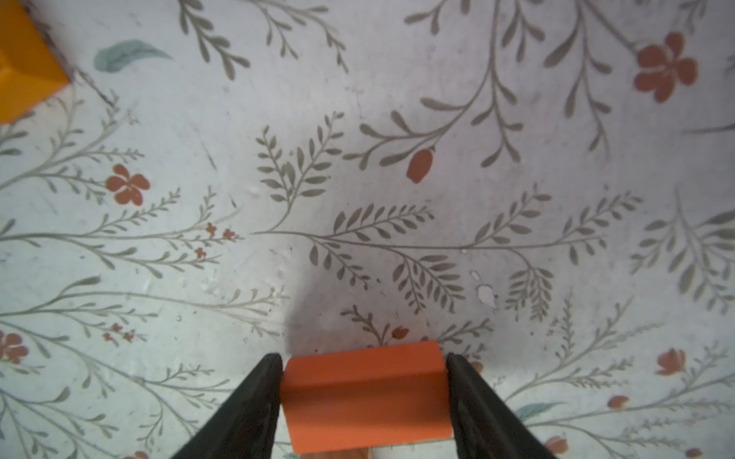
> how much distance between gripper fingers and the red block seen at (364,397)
0.8 centimeters.
